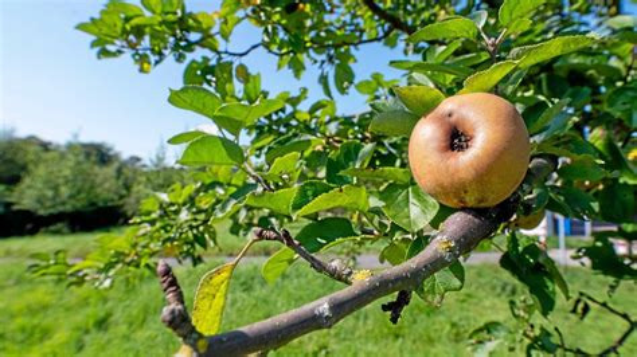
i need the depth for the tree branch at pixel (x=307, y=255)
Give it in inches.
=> roughly 14.7 inches
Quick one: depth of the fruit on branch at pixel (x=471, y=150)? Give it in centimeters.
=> roughly 44.2 centimeters
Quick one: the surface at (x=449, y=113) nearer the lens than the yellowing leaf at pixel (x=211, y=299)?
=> no
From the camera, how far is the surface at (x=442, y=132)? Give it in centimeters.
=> roughly 45.2 centimeters
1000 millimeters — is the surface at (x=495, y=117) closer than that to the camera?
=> yes
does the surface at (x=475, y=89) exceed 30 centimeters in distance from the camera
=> yes
